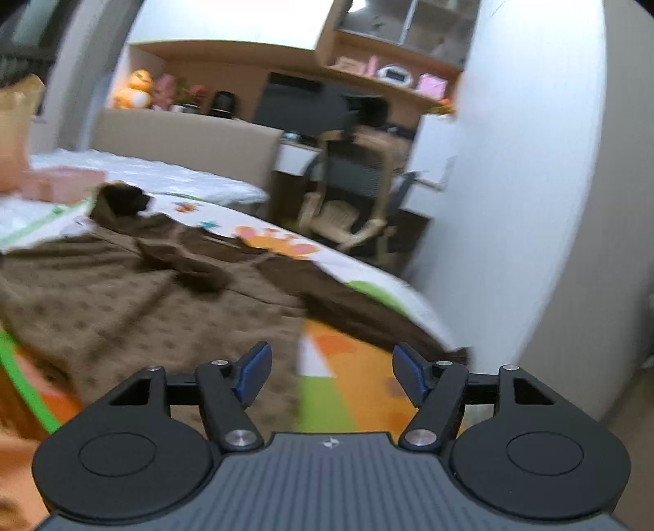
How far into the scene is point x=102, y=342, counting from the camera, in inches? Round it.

roughly 7in

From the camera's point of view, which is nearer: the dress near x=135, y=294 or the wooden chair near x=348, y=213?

the dress

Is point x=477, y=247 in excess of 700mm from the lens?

yes

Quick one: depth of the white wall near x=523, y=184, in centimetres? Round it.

roughly 73cm

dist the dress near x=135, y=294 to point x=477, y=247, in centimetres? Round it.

roughly 100cm

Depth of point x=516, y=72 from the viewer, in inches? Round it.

roughly 32in

